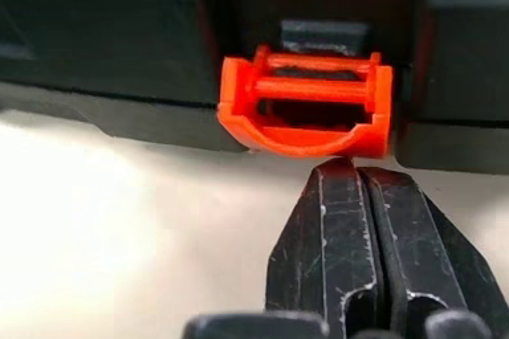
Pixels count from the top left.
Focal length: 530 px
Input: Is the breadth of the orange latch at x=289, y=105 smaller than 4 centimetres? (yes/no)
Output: yes
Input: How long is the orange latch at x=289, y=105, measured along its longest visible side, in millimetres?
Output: 25 millimetres
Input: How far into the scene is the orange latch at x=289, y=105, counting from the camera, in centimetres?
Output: 8.5 centimetres
